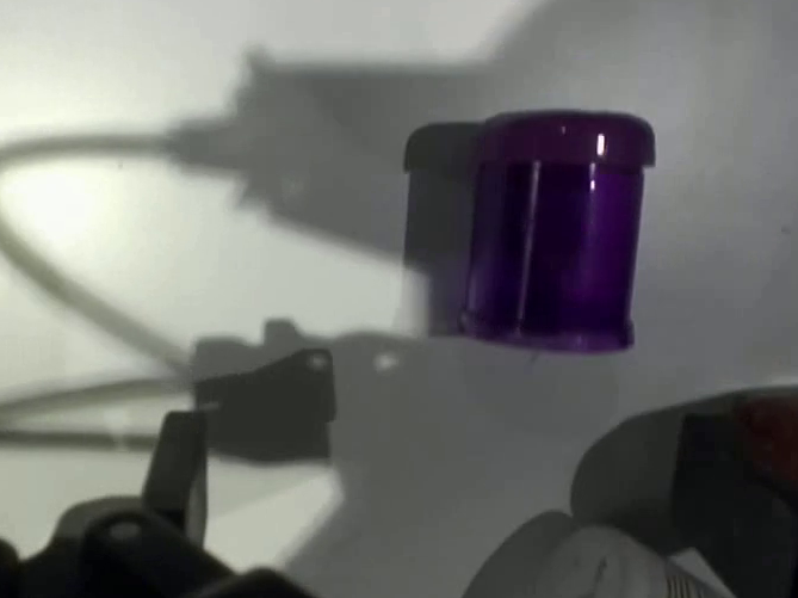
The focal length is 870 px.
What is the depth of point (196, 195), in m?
0.25
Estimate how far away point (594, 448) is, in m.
0.27
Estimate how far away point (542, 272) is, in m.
0.23
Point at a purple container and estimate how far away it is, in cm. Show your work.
Pixel: (564, 160)
Edges: (547, 348), (570, 111)
Span in the image = √((570 - 547)² + (348 - 111)²) = 238 px
Actual span ≈ 6.0 cm
Depth = focal length · actual span / span in the image = 870 · 6.0 / 238 = 21.9 cm
